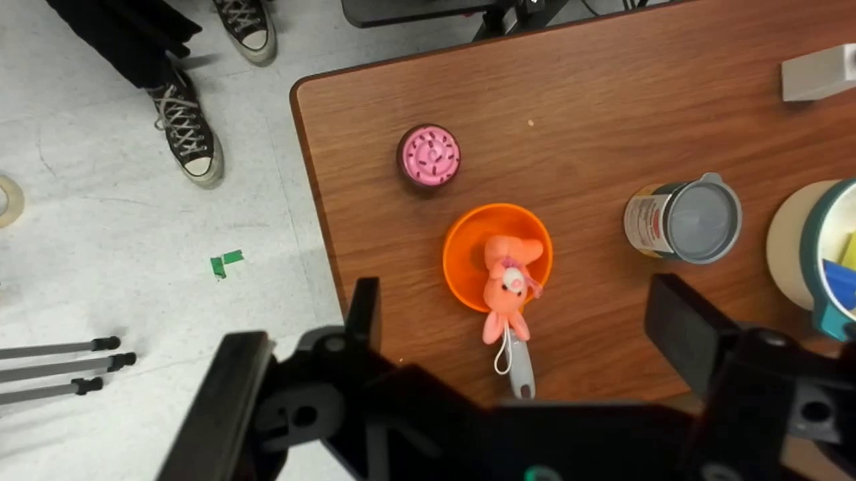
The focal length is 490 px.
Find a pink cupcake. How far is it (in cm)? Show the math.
Location: (430, 157)
Edge pixels: (409, 130), (448, 181)
Size in pixels = √((448 − 409)² + (181 − 130)²) = 64 px
True size ≈ 4.9 cm
Distance from the camera = focal length × true size / size in pixels = 490 × 4.9 / 64 = 37.5 cm
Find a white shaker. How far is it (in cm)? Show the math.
Location: (813, 75)
Edge pixels: (813, 53), (826, 98)
Size in pixels = √((826 − 813)² + (98 − 53)²) = 47 px
True size ≈ 4.1 cm
Distance from the camera = focal length × true size / size in pixels = 490 × 4.1 / 47 = 42.7 cm
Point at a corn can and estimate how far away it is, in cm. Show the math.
Location: (703, 224)
Edge pixels: (674, 183), (692, 263)
Size in pixels = √((692 − 674)² + (263 − 183)²) = 82 px
True size ≈ 6.4 cm
Distance from the camera = focal length × true size / size in pixels = 490 × 6.4 / 82 = 38.2 cm
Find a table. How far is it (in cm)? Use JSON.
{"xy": [575, 99], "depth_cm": 42.1}
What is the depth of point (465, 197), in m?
0.413
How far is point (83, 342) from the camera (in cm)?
108.3
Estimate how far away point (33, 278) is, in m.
1.064
